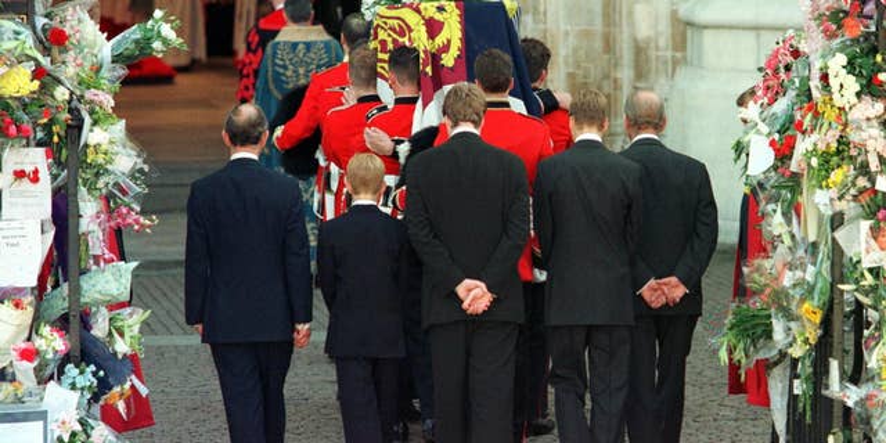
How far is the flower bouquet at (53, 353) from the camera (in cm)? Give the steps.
Edges: (43, 323), (47, 380)
True span ~ 21.1 cm
Span in pixels = sqrt((47 - 43)**2 + (380 - 323)**2) = 57 px
Focal length ~ 4030 px
Distance = focal length * true span / span in pixels = 4030 * 21.1 / 57 = 1491.8 cm
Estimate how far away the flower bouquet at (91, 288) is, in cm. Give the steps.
Edges: (39, 304), (132, 278)
True span ~ 37.2 cm
Span in pixels = sqrt((132 - 39)**2 + (304 - 278)**2) = 97 px
Distance = focal length * true span / span in pixels = 4030 * 37.2 / 97 = 1545.5 cm
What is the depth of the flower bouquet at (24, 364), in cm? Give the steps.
Edges: (26, 341), (26, 386)
True span ~ 16.6 cm
Span in pixels = 386 - 341 = 45 px
Distance = focal length * true span / span in pixels = 4030 * 16.6 / 45 = 1486.6 cm
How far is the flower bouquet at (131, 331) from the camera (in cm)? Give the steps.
Edges: (129, 306), (129, 355)
True span ~ 19.8 cm
Span in pixels = 355 - 306 = 49 px
Distance = focal length * true span / span in pixels = 4030 * 19.8 / 49 = 1628.4 cm
